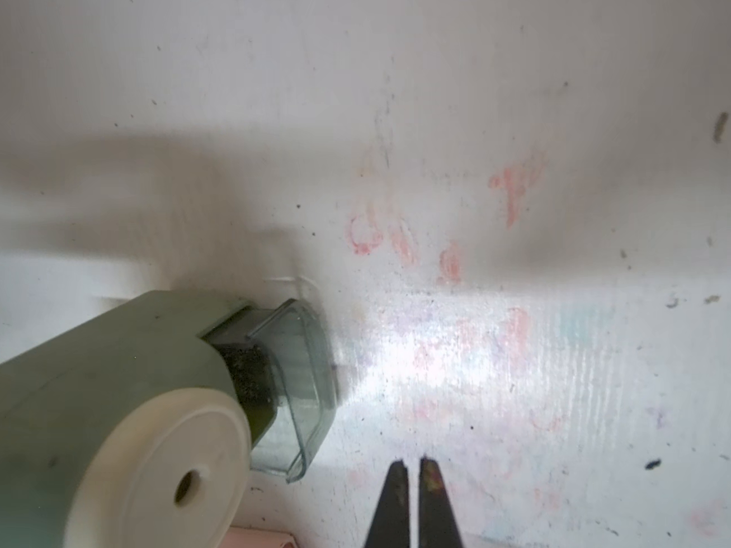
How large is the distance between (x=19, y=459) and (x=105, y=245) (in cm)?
10.3

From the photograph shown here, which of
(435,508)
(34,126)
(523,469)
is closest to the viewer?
(435,508)

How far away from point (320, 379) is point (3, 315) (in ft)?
0.583

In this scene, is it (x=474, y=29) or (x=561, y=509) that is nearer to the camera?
(x=474, y=29)

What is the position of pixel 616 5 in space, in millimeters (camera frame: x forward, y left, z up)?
(90, -64, 64)

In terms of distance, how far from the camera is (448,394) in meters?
0.145

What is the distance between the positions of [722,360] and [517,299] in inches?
2.60

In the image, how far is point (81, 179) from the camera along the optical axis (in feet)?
0.547

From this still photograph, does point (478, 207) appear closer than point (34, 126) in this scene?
Yes

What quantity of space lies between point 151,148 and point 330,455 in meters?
0.140

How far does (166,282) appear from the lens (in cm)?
17.1

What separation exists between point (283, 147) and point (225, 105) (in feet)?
0.079

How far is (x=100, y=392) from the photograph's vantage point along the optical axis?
0.105m

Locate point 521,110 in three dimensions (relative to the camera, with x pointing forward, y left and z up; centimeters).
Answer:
(10.5, -4.6, 4.4)

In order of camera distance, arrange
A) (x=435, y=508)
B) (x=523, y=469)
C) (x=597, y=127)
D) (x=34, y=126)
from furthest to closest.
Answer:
(x=34, y=126) > (x=523, y=469) > (x=597, y=127) > (x=435, y=508)

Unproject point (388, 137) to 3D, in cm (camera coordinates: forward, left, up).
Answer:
(12.0, -0.8, 4.1)

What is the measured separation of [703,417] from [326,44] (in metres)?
0.168

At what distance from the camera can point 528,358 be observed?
0.129m

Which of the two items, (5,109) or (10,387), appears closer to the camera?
(10,387)

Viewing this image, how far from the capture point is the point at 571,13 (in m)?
0.093

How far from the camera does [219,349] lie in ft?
0.414

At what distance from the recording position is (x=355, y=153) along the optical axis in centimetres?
12.5

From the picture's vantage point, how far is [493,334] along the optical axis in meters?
0.130
